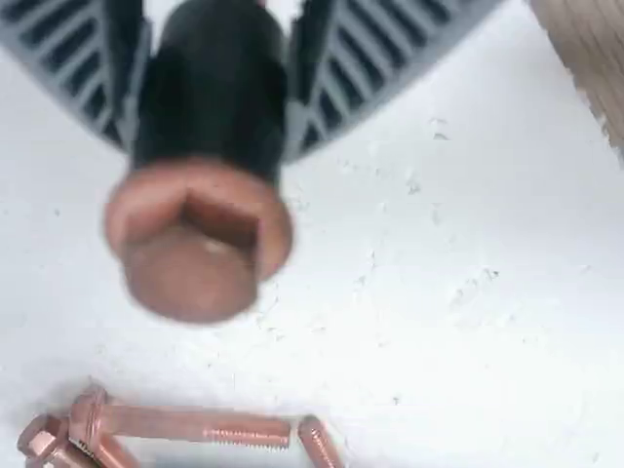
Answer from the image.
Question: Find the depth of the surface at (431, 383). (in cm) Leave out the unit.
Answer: 22.1

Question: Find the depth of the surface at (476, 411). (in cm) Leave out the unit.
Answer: 21.5

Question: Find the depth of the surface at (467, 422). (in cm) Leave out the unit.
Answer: 21.3

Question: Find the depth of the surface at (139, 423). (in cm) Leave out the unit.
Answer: 21.8

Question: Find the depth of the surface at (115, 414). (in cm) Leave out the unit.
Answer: 22.0

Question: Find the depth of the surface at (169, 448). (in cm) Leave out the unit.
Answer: 21.8

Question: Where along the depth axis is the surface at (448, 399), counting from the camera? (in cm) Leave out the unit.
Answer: 21.8

